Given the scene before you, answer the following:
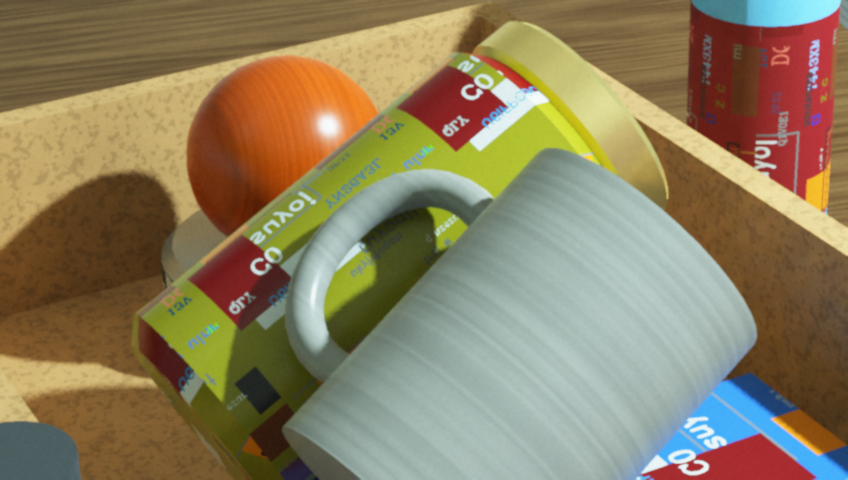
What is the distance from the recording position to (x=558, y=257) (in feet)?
1.681

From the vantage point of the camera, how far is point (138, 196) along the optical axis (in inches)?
30.93

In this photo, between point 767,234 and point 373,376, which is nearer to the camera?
point 373,376

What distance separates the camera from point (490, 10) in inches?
32.65

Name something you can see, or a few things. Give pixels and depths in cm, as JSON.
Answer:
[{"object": "ball", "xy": [268, 133], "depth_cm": 69.8}]

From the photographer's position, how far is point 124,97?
76.7 centimetres

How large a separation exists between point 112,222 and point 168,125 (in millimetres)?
40

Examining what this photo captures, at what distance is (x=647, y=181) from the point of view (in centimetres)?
60.1

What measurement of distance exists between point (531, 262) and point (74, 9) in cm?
57.5

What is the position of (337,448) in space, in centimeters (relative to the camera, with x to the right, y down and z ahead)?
(-2.0, 4.7, 50.3)

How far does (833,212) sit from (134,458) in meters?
0.296

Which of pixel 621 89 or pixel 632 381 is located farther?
pixel 621 89

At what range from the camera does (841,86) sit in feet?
3.090

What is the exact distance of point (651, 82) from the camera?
95.1 cm

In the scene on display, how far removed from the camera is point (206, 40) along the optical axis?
100.6 centimetres

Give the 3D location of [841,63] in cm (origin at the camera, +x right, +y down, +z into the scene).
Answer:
(18.2, -7.7, 96.3)

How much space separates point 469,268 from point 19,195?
28.6 cm

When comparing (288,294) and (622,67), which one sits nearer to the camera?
(288,294)
